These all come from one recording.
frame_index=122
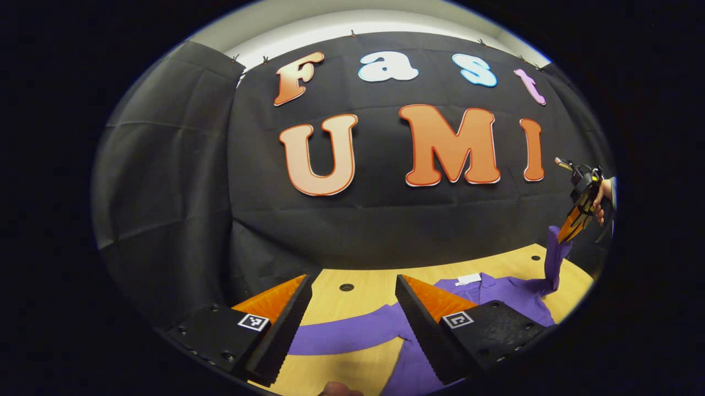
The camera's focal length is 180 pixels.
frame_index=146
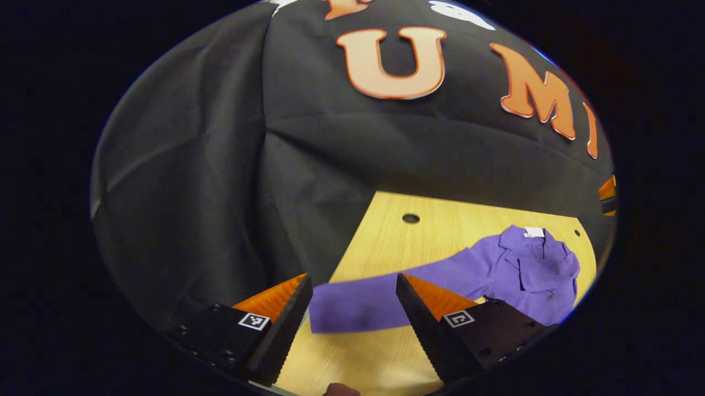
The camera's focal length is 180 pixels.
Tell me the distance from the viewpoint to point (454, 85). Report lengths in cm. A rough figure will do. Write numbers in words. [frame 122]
forty-six centimetres

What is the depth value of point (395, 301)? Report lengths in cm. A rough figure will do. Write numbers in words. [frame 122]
forty-nine centimetres

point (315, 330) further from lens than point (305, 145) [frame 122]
no

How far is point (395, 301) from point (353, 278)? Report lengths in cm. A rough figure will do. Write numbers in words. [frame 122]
twenty-four centimetres

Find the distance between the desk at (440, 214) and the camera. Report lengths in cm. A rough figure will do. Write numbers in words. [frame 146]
fifty-five centimetres

